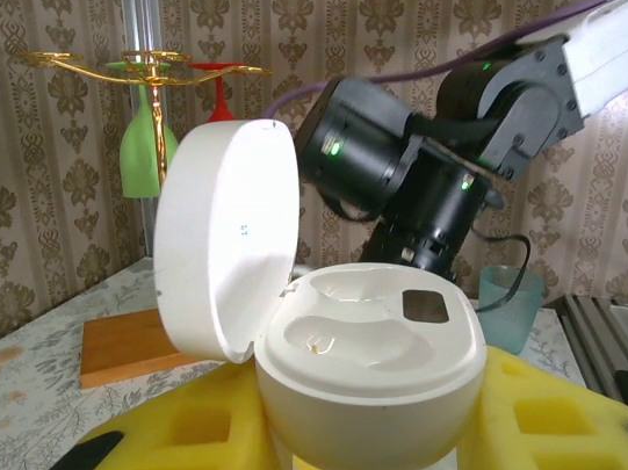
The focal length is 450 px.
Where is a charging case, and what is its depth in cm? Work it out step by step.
Location: (368, 351)
Edges: (167, 177), (453, 446)
Size in pixels = sqrt((453 - 167)^2 + (446 - 177)^2) = 393 px
Physical size ≈ 6.6 cm
Distance from the camera = focal length * physical size / size in pixels = 450 * 6.6 / 393 = 7.6 cm
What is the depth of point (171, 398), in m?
0.075
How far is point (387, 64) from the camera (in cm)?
69.9
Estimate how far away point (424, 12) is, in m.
0.669
